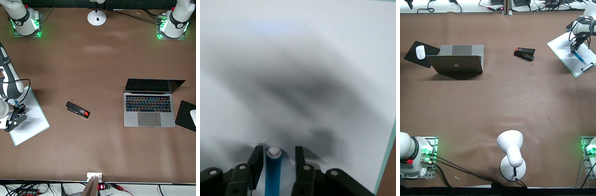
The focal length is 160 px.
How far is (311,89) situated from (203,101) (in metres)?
0.110

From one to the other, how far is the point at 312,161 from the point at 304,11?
5.66 inches

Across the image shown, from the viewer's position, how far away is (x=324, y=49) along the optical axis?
0.141 metres

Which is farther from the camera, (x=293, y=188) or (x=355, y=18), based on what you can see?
(x=355, y=18)

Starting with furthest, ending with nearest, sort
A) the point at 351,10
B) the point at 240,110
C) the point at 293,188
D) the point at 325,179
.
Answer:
1. the point at 240,110
2. the point at 351,10
3. the point at 325,179
4. the point at 293,188

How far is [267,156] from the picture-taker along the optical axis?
156mm

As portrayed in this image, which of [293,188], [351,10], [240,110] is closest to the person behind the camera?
[293,188]

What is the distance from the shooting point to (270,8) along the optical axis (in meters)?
0.134

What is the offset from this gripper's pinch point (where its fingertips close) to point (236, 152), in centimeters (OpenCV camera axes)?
(-4.7, -0.2, 0.4)

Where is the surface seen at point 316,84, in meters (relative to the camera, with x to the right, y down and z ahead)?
(0.017, -0.012, 0.148)

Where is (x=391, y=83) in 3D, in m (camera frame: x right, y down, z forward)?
(0.084, -0.013, 0.145)

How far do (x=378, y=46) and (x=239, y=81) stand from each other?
0.129 m

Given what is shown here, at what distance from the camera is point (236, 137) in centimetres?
16.2

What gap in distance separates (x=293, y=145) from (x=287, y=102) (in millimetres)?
45

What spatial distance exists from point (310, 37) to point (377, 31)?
0.185ft

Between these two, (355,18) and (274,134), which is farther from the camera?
(274,134)

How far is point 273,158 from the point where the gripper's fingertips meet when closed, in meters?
0.012

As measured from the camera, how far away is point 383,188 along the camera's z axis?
0.172 metres

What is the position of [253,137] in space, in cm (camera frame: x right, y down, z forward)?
(-4.7, 4.1, 16.2)

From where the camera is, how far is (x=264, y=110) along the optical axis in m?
0.155

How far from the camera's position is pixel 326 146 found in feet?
0.528

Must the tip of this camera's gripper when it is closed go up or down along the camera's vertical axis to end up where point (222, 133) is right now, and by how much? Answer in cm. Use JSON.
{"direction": "up", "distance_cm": 2.3}

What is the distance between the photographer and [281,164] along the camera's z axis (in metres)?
0.167

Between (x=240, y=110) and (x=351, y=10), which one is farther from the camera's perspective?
(x=240, y=110)

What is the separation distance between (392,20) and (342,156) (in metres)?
0.132

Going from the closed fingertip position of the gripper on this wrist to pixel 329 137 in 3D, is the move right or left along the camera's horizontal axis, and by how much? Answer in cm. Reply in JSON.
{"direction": "right", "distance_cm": 5.0}

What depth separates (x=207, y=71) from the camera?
14.8cm
